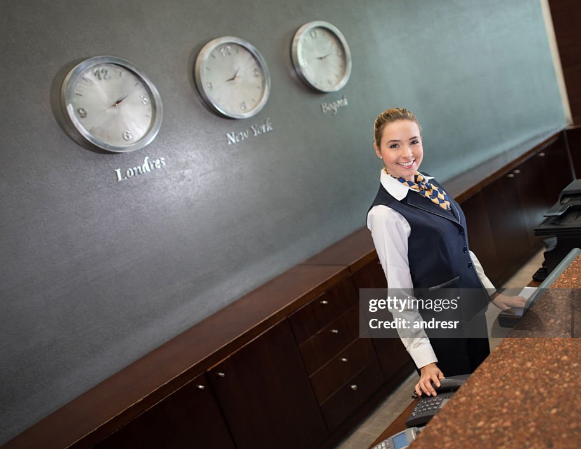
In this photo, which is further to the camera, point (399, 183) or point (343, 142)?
point (343, 142)

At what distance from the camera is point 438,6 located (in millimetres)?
5338

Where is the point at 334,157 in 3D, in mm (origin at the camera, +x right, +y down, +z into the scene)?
(327, -502, 4178)

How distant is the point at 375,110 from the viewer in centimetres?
456

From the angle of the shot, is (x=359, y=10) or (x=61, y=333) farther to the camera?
(x=359, y=10)

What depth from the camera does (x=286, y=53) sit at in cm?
387

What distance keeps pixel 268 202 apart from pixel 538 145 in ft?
9.81

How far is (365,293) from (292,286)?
47 centimetres

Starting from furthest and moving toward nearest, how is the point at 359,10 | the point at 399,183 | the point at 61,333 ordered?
the point at 359,10
the point at 61,333
the point at 399,183

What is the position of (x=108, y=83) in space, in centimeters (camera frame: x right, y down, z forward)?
(-92, -71, 284)

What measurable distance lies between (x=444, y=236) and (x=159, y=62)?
1.92 m

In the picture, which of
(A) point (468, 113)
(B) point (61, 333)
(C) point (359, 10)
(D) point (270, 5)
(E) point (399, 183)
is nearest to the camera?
(E) point (399, 183)

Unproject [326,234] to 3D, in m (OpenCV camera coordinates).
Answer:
(0.26, 0.07, 4.06)

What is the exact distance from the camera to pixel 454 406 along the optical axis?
1185 millimetres

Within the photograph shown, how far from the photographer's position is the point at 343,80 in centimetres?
420

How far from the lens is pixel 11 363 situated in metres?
2.48

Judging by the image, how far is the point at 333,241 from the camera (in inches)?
162

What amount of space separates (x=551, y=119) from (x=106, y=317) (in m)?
6.00

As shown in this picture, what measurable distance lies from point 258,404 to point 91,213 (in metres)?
1.26

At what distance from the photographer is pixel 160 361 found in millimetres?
2756

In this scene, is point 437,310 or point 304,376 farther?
point 304,376

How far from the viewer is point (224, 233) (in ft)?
11.1

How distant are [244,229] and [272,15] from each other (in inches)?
58.4
